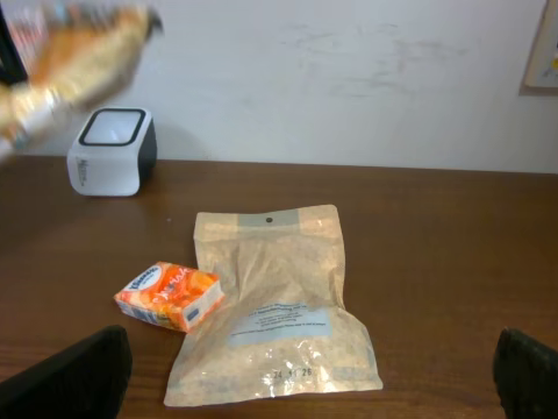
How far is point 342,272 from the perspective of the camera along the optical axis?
14.10 inches

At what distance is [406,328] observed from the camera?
31.4 cm

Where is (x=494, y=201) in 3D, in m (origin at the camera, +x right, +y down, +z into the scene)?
(0.308, -0.011, 0.512)

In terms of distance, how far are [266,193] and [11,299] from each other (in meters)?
0.304

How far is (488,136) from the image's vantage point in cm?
59.3

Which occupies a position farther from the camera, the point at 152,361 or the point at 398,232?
the point at 398,232

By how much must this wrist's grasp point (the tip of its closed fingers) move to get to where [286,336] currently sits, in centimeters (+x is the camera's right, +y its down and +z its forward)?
(-0.2, 5.6, 17.4)

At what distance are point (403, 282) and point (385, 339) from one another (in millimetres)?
80

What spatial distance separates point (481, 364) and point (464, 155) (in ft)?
1.390

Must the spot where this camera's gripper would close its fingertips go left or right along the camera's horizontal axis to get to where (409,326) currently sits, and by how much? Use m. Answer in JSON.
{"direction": "right", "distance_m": 0.105}

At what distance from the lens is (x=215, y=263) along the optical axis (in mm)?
358

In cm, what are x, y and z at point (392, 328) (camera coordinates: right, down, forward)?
(9.7, 10.2, 31.5)

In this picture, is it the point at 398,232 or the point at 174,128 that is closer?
the point at 398,232

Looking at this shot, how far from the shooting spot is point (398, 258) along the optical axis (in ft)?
1.313

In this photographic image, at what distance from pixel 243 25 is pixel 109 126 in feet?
0.776

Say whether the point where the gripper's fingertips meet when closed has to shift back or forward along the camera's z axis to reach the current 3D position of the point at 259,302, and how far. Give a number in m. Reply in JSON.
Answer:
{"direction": "forward", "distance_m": 0.208}

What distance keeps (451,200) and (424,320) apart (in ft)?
0.828

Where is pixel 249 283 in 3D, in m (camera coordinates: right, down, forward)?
(-0.025, 0.065, 0.335)

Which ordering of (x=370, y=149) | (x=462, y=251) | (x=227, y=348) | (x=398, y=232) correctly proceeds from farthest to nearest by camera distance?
(x=370, y=149) → (x=398, y=232) → (x=462, y=251) → (x=227, y=348)

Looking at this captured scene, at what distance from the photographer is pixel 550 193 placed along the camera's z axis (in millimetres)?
535

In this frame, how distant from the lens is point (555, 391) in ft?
0.222

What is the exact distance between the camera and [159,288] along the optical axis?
316 mm

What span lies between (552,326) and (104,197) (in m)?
0.538

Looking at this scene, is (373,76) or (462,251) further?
(373,76)

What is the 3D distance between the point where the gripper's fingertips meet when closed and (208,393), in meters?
0.186

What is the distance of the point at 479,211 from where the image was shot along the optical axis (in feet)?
1.605

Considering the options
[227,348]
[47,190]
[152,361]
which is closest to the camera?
[227,348]
